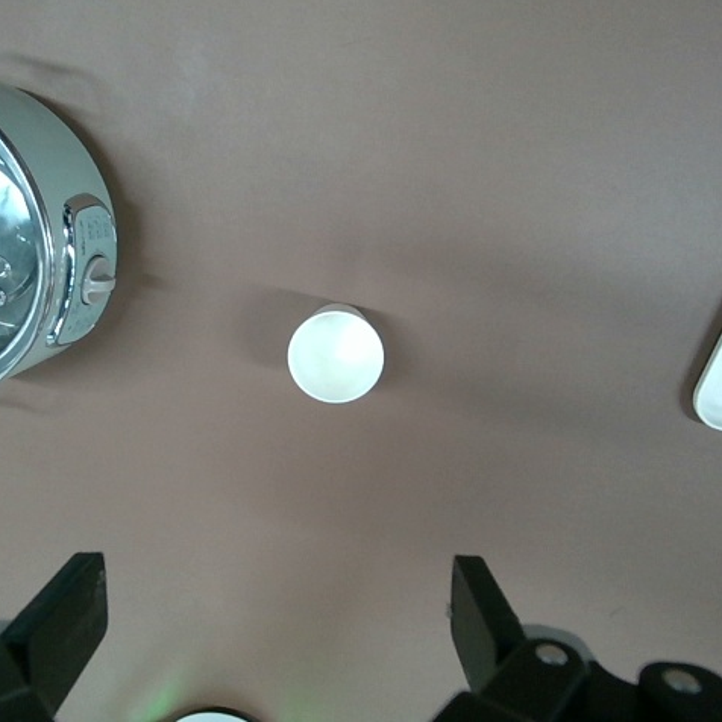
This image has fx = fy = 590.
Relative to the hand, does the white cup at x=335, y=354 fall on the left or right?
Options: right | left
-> right
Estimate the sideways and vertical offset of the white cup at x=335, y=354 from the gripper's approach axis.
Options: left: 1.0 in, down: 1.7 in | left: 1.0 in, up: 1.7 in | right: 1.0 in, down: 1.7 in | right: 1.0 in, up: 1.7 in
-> right: 1.0 in, up: 1.7 in
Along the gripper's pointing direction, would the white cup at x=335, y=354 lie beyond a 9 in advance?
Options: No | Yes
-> Yes
